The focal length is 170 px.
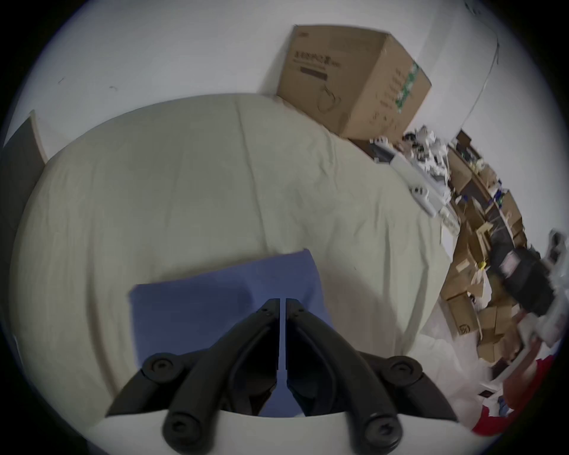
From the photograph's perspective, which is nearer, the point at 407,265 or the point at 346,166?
the point at 407,265

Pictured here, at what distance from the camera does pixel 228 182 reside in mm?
287

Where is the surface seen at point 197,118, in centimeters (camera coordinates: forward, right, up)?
(42.6, -28.7, 36.1)

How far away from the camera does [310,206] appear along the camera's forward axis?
11.86 inches

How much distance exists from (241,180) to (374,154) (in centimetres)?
56.9

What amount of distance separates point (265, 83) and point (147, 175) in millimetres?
905

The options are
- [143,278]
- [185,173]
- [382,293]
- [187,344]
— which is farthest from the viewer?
[185,173]

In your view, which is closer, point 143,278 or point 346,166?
point 143,278

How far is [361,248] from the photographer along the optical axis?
276mm

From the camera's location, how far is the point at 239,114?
49.1 centimetres

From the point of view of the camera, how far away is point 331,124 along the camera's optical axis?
0.589m

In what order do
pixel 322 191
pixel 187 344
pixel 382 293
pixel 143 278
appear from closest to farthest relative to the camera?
pixel 187 344 → pixel 143 278 → pixel 382 293 → pixel 322 191

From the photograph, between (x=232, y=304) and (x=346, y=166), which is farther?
(x=346, y=166)

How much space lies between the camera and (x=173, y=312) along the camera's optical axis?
5.51 inches

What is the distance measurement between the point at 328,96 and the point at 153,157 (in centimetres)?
66.7

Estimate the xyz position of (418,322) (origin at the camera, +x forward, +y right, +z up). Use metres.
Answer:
(0.215, 0.248, -0.175)

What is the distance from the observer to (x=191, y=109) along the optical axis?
18.70 inches

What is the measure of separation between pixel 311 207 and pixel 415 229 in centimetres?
31.2

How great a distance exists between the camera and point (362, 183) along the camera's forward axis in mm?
405

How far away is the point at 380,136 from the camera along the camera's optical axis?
2.159 ft

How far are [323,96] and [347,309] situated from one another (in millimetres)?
767

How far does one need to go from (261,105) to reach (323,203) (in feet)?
1.965

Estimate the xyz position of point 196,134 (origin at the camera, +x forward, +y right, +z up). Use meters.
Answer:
(0.364, -0.234, 0.248)
